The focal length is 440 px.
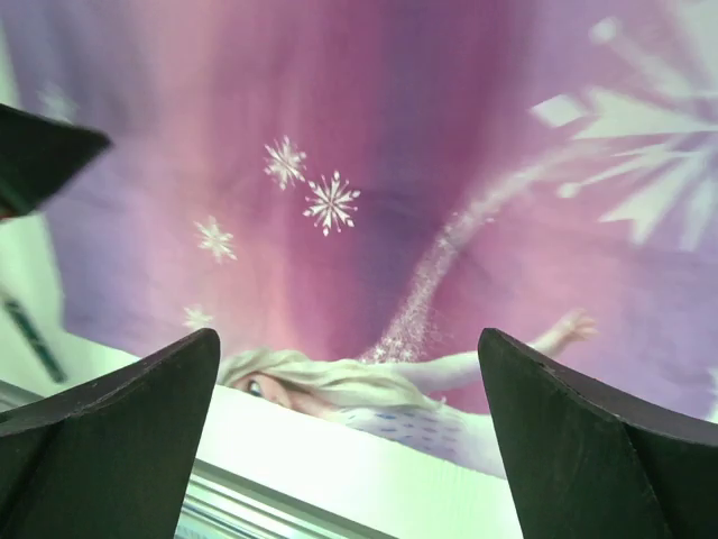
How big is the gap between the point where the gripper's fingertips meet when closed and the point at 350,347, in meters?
0.208

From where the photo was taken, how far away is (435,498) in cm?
38.8

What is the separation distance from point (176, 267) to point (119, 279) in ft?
0.261

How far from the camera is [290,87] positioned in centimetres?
28.8

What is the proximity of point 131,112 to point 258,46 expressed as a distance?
12.9 cm

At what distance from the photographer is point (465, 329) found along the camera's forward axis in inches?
12.23

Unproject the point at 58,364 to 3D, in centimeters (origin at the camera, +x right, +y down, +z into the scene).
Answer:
(-36.7, 11.1, 53.2)

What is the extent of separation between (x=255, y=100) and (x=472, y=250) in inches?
7.05

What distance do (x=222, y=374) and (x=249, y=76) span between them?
0.262m

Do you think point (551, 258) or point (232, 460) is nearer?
point (551, 258)

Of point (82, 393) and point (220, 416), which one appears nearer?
point (82, 393)

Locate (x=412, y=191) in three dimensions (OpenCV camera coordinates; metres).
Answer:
(0.035, -0.053, 0.285)

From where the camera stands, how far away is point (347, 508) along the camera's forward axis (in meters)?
0.439

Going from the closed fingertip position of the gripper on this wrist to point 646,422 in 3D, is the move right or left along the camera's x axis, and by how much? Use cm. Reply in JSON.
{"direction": "right", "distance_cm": 5.2}

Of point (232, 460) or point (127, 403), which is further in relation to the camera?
point (232, 460)

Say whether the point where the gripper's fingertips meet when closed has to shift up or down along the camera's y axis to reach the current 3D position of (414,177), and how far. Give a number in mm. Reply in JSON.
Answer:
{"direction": "up", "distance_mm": 81}

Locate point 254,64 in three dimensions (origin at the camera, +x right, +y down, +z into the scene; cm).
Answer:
(-7.0, -13.9, 29.2)

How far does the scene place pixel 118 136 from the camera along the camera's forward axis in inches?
14.05

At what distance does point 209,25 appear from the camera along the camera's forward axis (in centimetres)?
29.3

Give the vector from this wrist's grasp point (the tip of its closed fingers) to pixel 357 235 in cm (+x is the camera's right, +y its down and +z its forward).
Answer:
(0.3, -4.7, 16.0)

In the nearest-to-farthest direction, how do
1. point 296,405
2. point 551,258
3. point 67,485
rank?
point 67,485 < point 551,258 < point 296,405

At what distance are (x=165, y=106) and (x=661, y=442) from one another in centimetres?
36.1

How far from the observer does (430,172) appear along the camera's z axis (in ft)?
0.906

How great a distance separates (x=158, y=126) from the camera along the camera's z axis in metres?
0.338

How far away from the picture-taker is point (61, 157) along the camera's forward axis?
0.283m

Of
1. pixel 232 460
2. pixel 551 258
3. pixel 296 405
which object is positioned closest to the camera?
pixel 551 258

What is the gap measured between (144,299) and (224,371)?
107 mm
